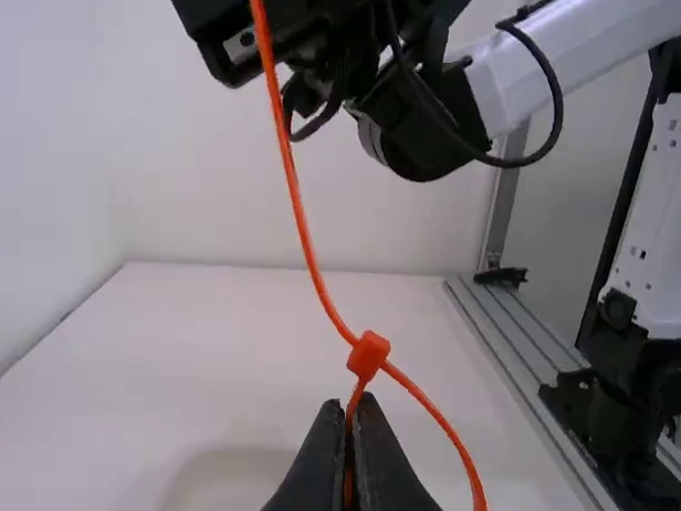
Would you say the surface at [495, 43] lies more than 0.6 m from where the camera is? No.
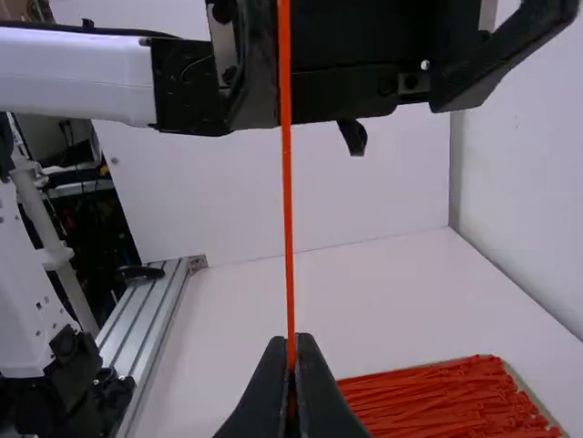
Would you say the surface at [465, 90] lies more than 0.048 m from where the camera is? Yes.
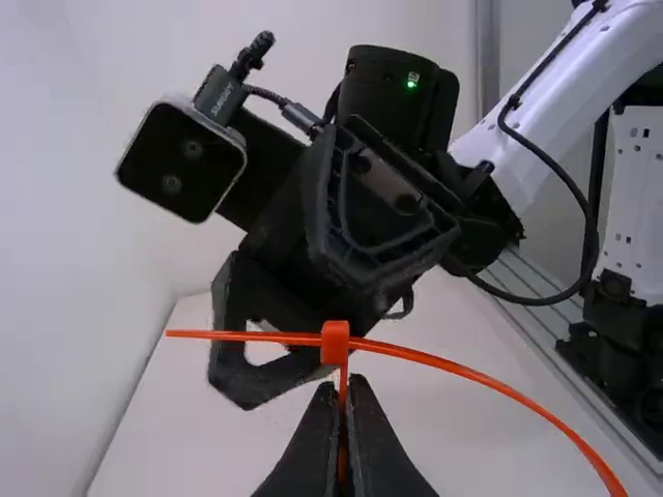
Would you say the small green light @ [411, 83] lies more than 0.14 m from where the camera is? Yes.
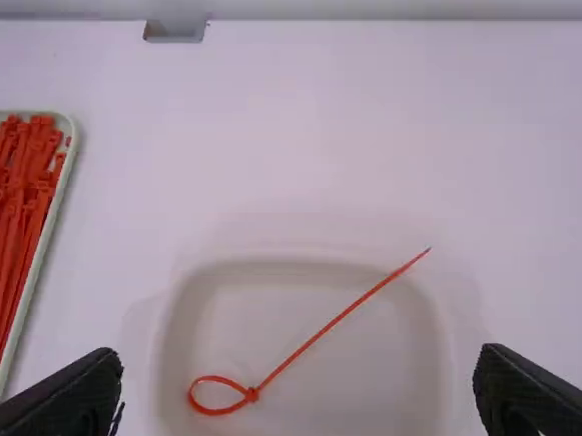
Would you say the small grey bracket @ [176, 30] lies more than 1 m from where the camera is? No.
